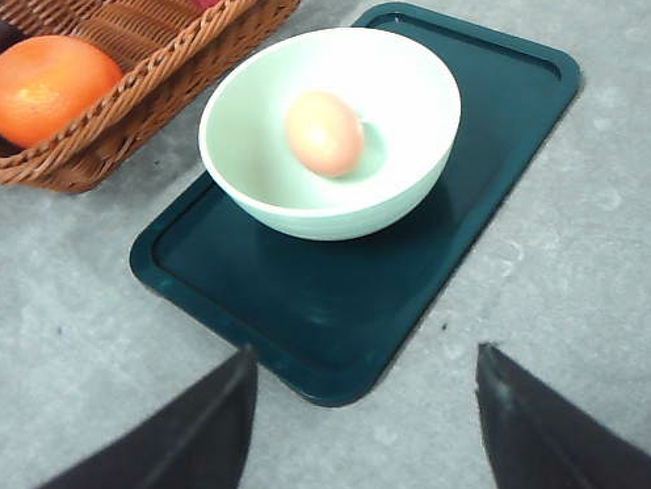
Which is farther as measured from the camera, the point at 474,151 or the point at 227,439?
the point at 474,151

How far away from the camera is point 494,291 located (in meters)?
0.299

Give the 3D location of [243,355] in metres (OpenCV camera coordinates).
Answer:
(-0.017, 0.023, 0.123)

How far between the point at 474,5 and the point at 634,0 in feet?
0.360

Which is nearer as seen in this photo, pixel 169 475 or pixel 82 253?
pixel 169 475

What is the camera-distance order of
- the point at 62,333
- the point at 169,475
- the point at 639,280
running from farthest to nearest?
the point at 62,333
the point at 639,280
the point at 169,475

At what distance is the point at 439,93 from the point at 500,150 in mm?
59

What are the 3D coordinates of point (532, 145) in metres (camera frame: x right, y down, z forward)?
(0.120, -0.057, 0.335)

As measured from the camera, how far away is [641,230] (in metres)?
0.303

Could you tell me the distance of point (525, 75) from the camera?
1.219 feet

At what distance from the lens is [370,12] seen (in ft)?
1.402

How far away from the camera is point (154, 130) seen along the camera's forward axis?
397mm

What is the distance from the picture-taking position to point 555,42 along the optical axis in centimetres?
38.8

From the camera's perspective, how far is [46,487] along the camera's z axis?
0.078 meters

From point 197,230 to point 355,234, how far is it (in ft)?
0.349

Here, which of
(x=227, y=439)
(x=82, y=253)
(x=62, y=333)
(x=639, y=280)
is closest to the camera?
(x=227, y=439)

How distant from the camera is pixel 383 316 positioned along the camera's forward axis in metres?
0.298

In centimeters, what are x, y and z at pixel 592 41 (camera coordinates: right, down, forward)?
(17.8, -13.5, 38.2)

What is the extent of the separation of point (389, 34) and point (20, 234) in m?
0.251

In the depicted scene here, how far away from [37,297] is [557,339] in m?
0.280

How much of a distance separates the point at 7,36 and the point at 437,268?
308 mm

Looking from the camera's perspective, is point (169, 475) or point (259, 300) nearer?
point (169, 475)

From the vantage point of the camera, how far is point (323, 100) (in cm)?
33.2
